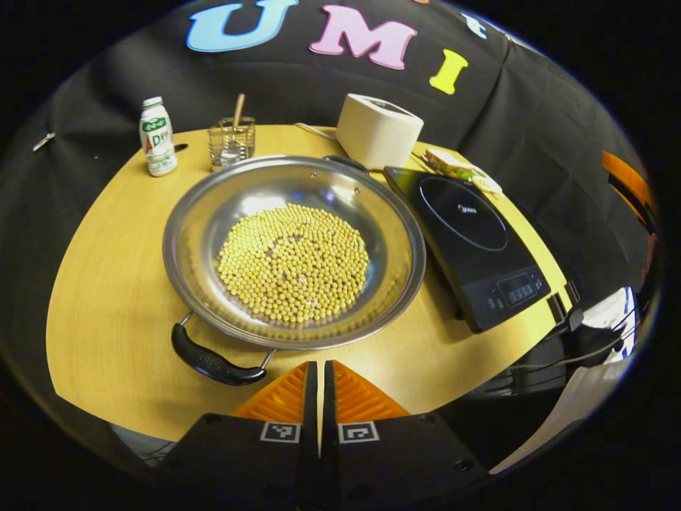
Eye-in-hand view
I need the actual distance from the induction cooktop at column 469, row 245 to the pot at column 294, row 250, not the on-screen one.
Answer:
roughly 0.246 m
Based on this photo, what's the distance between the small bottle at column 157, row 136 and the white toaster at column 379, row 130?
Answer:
roughly 0.422 m
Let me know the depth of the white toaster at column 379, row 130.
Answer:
roughly 0.375 m
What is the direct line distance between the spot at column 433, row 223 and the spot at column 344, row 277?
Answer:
roughly 0.160 m
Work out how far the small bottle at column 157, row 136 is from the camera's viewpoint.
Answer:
roughly 0.258 m
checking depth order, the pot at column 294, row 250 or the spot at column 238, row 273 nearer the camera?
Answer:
the spot at column 238, row 273
